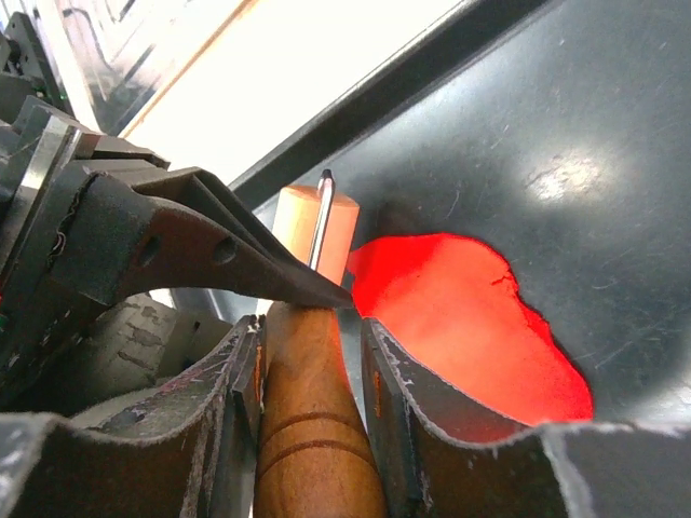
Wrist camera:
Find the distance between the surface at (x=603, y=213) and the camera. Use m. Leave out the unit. 0.204
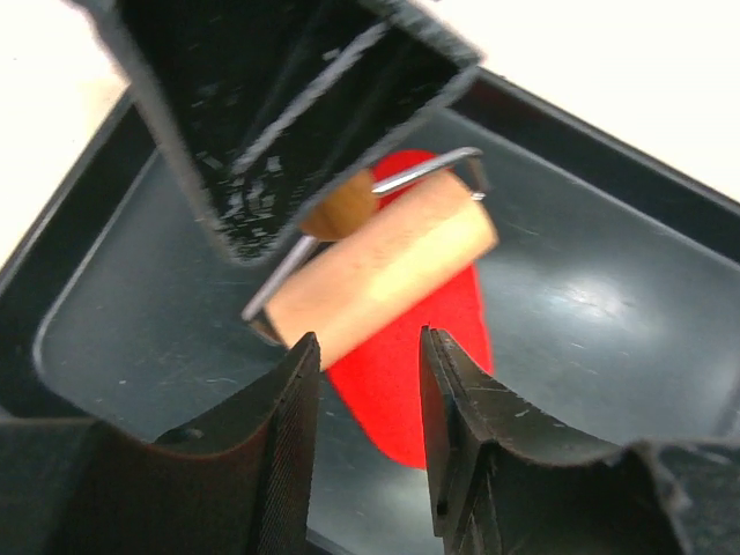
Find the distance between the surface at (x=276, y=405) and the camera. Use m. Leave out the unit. 0.089
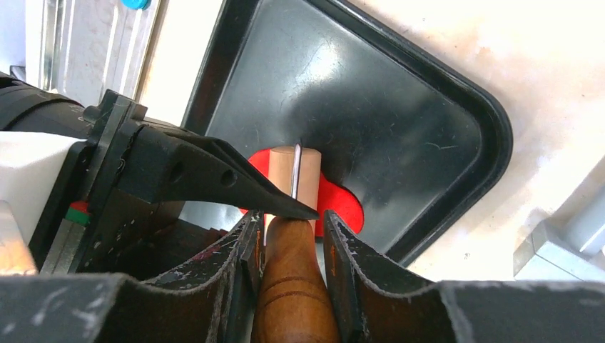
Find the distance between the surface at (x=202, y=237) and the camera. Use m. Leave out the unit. 0.179
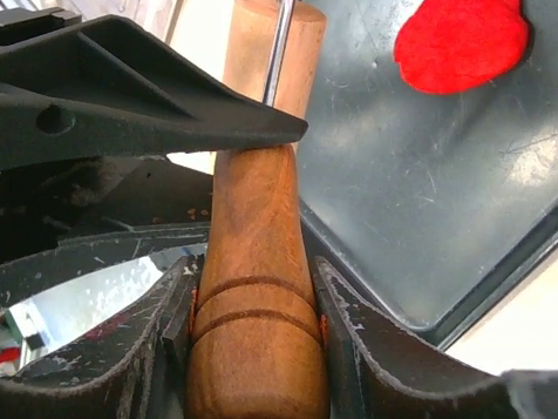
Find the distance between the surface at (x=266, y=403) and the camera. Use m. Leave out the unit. 0.096
